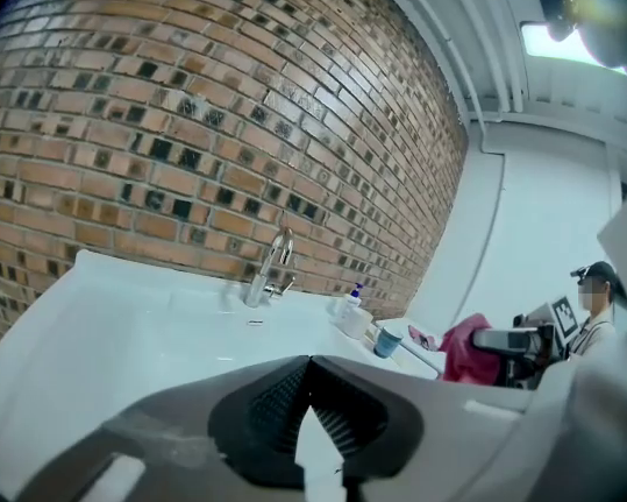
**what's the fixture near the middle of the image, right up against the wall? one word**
Faucet

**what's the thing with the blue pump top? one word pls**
Bottle

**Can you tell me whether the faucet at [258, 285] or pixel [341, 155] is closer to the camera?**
faucet at [258, 285]

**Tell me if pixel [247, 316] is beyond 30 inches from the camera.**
No

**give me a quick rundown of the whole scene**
A wide-angle view of a white sink against a brown brick-patterned wall, with a few small items like a bottle and a cup along its right side. A dark gripper fills the bottom of the frame. On the right there's a person in a dark cap, some equipment with a black-and-white marker, and something dark pink.

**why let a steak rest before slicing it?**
Resting helps the meat hold on to its juices so less runs out when you cut it.

